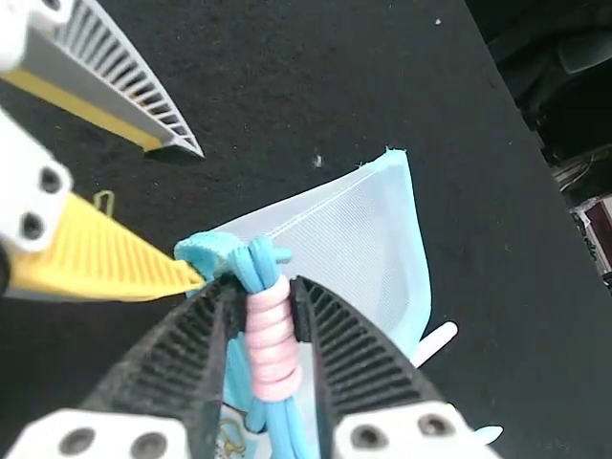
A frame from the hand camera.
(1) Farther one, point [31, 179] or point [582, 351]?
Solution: point [582, 351]
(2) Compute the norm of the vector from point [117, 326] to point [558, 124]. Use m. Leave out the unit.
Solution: 1.501
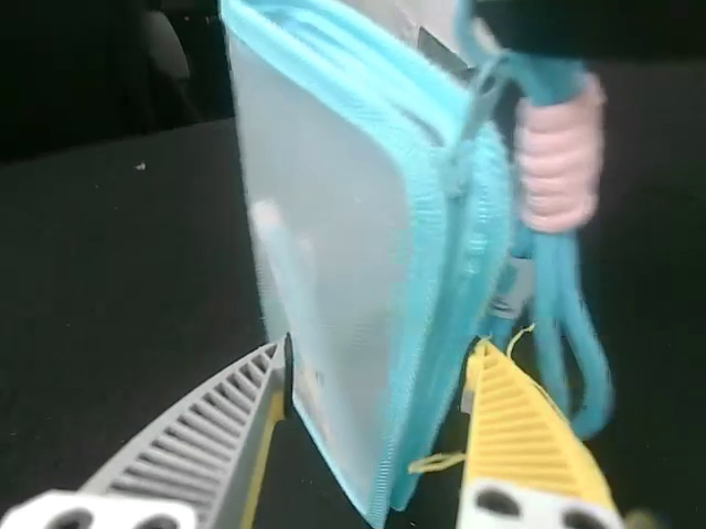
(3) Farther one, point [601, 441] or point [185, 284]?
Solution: point [185, 284]
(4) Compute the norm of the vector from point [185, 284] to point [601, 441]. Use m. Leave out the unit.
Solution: 0.288
